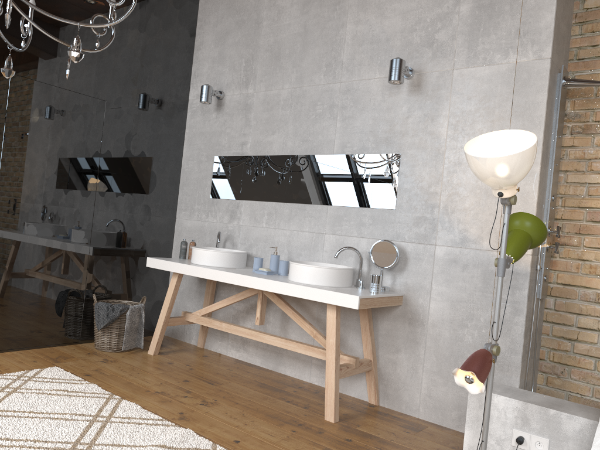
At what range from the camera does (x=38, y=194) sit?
153 inches

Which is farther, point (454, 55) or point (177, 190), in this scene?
point (177, 190)

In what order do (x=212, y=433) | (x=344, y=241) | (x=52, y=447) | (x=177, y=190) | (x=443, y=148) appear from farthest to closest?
1. (x=177, y=190)
2. (x=344, y=241)
3. (x=443, y=148)
4. (x=212, y=433)
5. (x=52, y=447)

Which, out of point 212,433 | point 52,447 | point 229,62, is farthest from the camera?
point 229,62

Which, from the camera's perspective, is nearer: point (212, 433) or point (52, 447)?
point (52, 447)

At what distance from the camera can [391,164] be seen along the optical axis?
11.6 ft

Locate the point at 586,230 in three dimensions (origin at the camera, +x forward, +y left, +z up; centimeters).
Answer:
(223, -123, -2)

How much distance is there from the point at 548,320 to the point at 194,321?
2.78 metres

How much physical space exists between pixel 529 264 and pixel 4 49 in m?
3.64

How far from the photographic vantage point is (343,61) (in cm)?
386

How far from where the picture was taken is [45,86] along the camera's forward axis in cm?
387

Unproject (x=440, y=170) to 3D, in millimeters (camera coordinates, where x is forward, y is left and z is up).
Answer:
(3328, -899, 347)

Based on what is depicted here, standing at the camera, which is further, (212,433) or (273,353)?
(273,353)

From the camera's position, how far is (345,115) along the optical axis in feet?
12.5

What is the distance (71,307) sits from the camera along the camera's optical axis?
13.6 feet

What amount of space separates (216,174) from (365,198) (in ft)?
5.11

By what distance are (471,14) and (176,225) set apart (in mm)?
3076

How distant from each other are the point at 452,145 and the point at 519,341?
139 cm

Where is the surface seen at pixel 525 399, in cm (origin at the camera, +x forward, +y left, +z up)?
(217, -94, -73)

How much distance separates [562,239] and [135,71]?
11.9ft

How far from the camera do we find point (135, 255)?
4.59 m

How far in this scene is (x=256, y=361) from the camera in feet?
13.6

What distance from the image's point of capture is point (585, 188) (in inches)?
88.4
